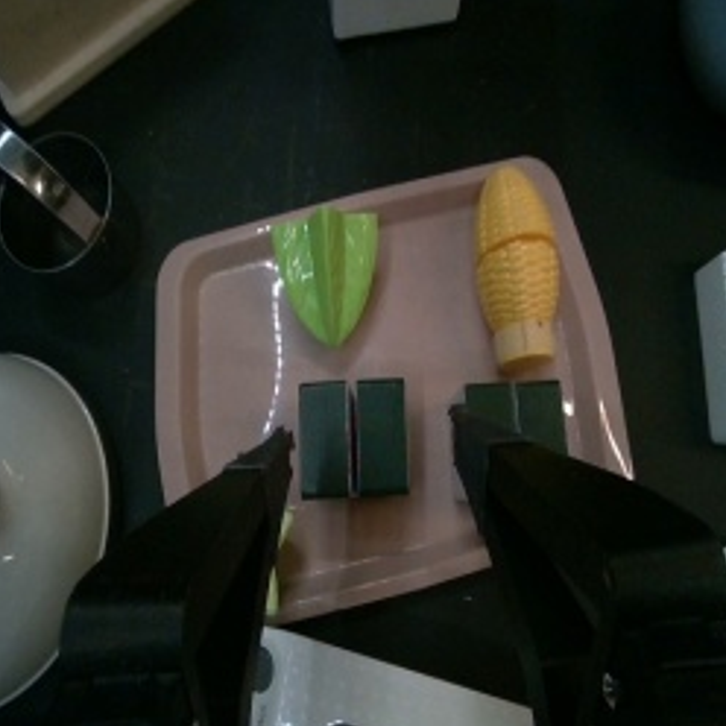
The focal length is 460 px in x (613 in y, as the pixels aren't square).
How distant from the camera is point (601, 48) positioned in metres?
0.260

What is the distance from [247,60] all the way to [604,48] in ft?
0.668

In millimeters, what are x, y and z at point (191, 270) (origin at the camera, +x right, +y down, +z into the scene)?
(-86, -35, 232)

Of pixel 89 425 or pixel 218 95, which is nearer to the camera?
pixel 89 425

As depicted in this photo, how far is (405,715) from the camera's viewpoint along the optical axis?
0.567 feet

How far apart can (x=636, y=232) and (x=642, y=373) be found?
0.187 ft

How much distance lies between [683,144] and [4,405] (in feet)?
1.117

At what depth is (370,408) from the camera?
188 millimetres

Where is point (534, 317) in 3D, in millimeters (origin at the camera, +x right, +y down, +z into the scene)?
(75, -15, 200)

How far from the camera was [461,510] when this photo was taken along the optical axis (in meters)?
0.214

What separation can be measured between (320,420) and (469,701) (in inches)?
3.93

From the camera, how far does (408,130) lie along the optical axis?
0.253 metres

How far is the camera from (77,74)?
0.256m

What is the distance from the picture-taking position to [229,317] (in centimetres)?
23.4

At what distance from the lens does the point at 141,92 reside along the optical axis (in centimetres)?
26.0

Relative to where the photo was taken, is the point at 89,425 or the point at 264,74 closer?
the point at 89,425

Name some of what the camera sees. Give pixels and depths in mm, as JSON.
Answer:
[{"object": "corn", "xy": [519, 256], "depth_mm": 202}, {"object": "pink tray", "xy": [223, 300], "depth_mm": 236}]
